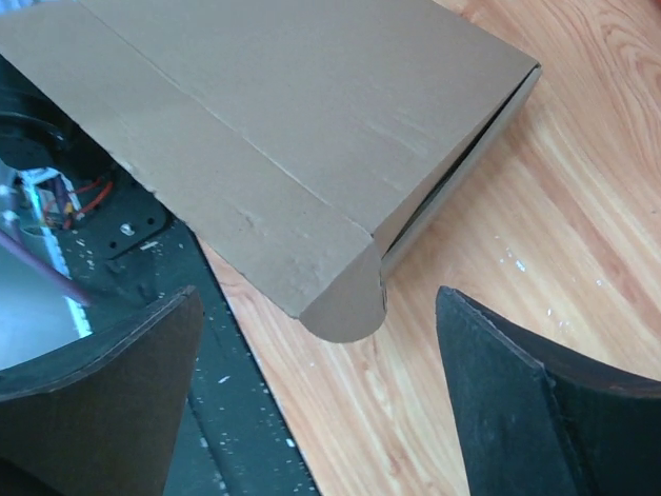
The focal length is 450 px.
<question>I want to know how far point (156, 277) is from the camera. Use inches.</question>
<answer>approx. 15.1 in</answer>
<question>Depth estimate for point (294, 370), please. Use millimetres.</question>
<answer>approx. 353 mm</answer>
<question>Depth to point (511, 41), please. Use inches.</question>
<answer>approx. 14.5 in</answer>
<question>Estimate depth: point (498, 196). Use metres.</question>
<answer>approx. 0.349 m</answer>
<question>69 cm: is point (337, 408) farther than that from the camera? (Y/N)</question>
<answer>N</answer>
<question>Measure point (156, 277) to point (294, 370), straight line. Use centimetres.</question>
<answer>approx. 14.3 cm</answer>
